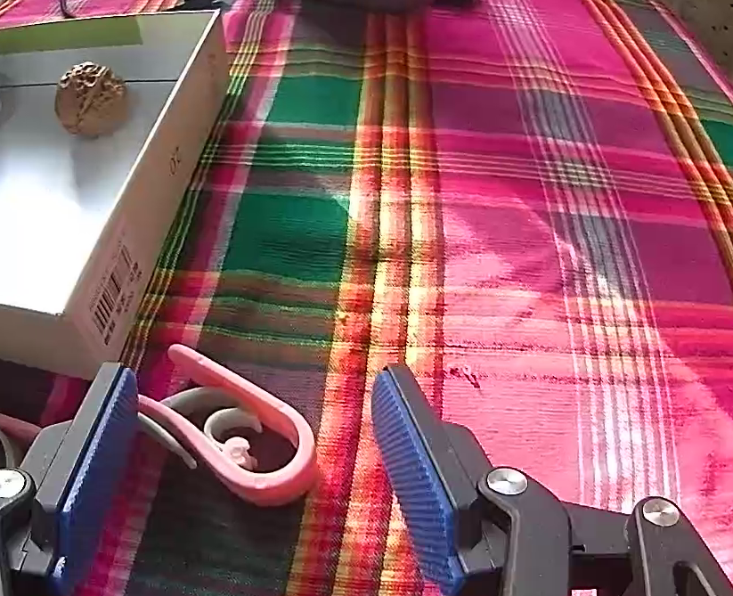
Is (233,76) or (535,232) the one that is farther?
(233,76)

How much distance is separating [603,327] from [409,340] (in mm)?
61

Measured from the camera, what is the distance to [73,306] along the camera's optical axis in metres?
0.11

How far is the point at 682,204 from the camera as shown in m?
0.19

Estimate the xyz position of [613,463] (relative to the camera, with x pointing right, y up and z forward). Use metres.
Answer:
(0.068, -0.045, 0.133)

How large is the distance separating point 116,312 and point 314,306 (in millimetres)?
56

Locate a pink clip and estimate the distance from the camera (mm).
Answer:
(244, 434), 131 mm

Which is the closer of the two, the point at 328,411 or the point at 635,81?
the point at 328,411

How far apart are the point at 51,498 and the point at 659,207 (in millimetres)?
209

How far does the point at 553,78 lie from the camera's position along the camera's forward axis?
9.22 inches

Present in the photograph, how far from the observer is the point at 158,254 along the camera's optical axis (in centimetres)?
15.9

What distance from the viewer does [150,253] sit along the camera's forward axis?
15.4cm

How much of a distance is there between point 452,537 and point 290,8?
0.895 feet

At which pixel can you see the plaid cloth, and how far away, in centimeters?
(566, 191), 19.0 centimeters

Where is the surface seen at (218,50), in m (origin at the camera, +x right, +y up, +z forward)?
(-0.055, 0.097, 0.193)

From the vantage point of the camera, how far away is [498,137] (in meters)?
0.21

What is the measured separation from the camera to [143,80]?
0.21 meters

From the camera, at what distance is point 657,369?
0.15 metres

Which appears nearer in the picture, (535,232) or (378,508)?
(378,508)
